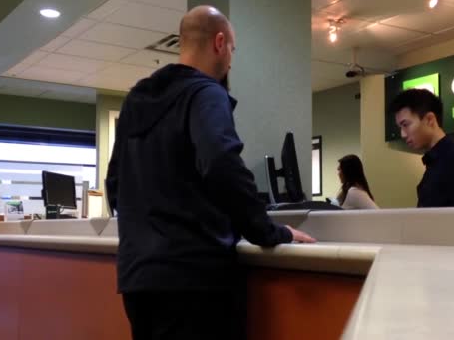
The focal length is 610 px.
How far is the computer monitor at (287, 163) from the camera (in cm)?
258.6
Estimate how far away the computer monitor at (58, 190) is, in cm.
497.7
